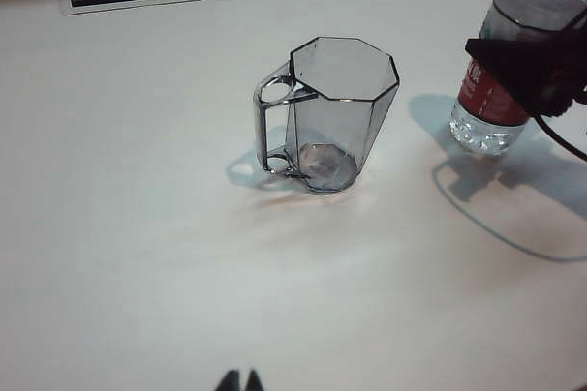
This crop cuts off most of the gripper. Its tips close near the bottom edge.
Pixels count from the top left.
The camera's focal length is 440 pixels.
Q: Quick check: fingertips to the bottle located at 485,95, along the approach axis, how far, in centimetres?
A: ~31.1 cm
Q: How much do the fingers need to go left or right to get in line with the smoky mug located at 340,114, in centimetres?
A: 4.6 cm to the right
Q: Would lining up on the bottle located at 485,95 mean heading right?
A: yes
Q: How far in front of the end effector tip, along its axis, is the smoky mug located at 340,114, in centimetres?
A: ~23.9 cm
